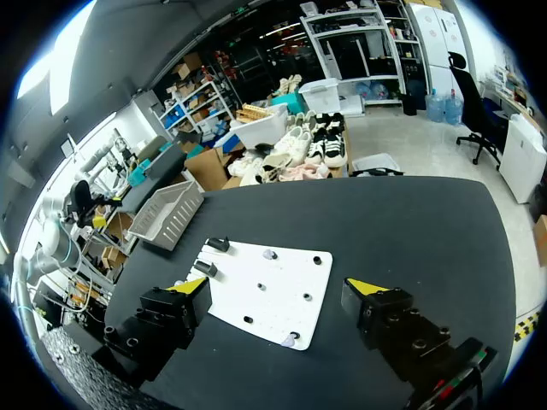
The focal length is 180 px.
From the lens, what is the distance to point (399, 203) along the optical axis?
0.933 ft

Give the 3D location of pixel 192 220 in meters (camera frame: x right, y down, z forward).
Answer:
(-0.270, 0.020, 0.533)

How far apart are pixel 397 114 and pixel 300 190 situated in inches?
107.97

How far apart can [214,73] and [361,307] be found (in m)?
3.740

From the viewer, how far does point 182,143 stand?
3428 mm

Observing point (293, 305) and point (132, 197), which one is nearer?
point (293, 305)

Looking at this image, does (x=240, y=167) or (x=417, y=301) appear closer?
(x=417, y=301)

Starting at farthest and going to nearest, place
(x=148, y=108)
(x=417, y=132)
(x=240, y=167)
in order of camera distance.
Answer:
1. (x=148, y=108)
2. (x=417, y=132)
3. (x=240, y=167)

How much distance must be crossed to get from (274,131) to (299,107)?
1.148 feet

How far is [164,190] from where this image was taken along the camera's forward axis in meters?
0.662

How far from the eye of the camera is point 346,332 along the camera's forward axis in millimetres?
192

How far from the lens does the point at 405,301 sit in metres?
0.060

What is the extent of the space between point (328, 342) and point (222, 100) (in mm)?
3756

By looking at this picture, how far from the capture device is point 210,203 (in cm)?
55.2

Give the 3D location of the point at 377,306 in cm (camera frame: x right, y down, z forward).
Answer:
(4.3, 4.0, 6.2)

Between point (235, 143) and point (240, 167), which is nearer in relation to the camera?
point (240, 167)

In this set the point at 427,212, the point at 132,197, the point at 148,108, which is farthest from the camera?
the point at 148,108

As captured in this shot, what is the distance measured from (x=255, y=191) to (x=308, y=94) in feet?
3.516

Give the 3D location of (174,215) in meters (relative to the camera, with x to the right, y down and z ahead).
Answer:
(-0.307, 0.004, 0.479)

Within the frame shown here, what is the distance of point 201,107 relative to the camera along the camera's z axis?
321.2cm

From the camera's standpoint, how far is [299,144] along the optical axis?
93.6 cm

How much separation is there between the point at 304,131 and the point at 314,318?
1036 millimetres

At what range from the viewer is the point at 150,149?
9.269ft
